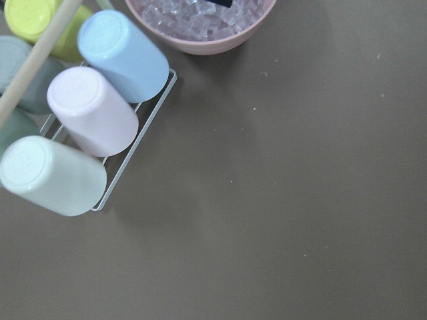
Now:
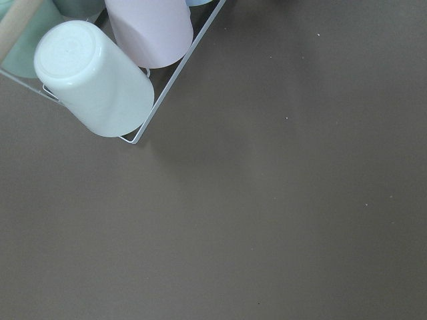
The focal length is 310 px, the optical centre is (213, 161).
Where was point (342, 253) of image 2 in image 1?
[286, 301]
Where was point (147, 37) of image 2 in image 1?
[95, 138]
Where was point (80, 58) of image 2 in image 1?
[35, 168]
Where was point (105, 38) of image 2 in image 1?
[56, 149]
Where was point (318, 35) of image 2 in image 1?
[254, 109]
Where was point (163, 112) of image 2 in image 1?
[123, 182]
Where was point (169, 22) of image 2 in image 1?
[112, 125]
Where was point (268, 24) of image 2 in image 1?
[211, 101]
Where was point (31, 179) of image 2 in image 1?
[8, 247]
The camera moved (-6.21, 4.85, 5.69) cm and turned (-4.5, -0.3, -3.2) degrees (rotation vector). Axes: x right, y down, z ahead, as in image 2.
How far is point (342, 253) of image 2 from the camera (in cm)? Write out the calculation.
Match in image 1: (286, 301)
Lens distortion: small
Corrected for the turn = (286, 301) rotated by (4.5, 0.3, 3.2) degrees = (278, 277)
Parallax in x = 278 - 342 = -64 px
Pixels from centre = 278 - 213 = 65 px
Depth = (focal length · move right - pixels from centre · move ahead) / parallax = (310 · (-6.21) - 65 · 5.69) / (-64) = (-1925.1 - 369.85) / (-64) = -2294.95 / (-64) = 35.9 cm
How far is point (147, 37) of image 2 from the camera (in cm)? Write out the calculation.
Match in image 1: (95, 138)
Lens distortion: small
Corrected for the turn = (95, 138) rotated by (4.5, 0.3, 3.2) degrees = (98, 107)
Parallax in y = 107 - 37 = 70 px
Pixels from centre = 107 - 161 = -54 px
Depth = (focal length · move down - pixels from centre · move ahead) / parallax = (310 · 4.85 - (-54) · 5.69) / 70 = (1503.5 - (-307.26)) / 70 = 1810.76 / 70 = 25.9 cm
